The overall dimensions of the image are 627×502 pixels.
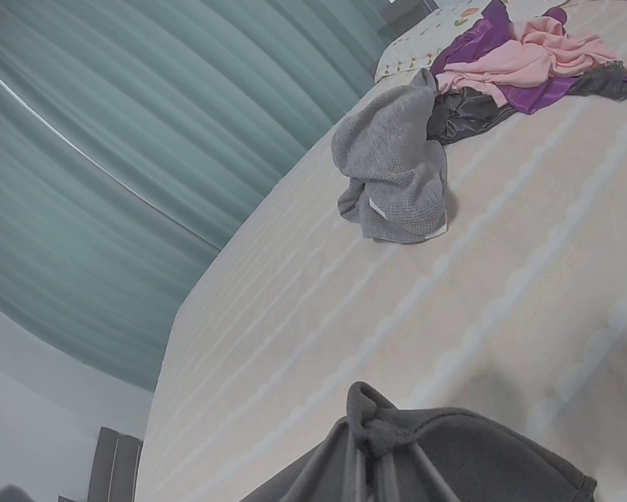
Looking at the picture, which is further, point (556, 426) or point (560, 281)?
point (560, 281)

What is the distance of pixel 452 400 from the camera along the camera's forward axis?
0.486 feet

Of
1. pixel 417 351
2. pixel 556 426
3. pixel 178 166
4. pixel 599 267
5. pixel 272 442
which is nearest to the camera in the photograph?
pixel 556 426

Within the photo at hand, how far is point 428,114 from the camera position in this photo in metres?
0.315

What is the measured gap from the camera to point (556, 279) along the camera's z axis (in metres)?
0.136

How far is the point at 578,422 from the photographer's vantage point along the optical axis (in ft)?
0.255

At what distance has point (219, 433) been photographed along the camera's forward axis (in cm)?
36.1

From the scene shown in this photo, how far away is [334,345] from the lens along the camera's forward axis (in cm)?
28.0

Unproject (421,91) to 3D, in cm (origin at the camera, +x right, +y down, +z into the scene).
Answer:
(13.7, -22.3, 30.6)

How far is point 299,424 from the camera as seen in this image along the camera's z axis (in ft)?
0.810

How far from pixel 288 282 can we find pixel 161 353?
204.3 centimetres

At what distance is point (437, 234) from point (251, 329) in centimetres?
36.9

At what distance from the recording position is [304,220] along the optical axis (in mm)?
585

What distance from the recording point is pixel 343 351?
10.32 inches

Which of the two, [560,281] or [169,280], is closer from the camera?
[560,281]

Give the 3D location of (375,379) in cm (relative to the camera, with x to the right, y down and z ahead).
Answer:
(5.4, 11.6, 21.1)

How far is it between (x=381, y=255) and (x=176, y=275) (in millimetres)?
1692

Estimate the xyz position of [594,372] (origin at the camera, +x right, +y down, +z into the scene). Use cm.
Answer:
(16.4, 6.8, 8.6)

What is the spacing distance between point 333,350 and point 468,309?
0.505ft

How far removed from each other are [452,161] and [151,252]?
69.38 inches

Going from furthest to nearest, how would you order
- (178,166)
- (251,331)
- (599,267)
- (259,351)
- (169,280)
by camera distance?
(169,280) → (178,166) → (251,331) → (259,351) → (599,267)

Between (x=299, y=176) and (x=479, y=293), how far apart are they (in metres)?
0.811

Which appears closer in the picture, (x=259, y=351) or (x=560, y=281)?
(x=560, y=281)
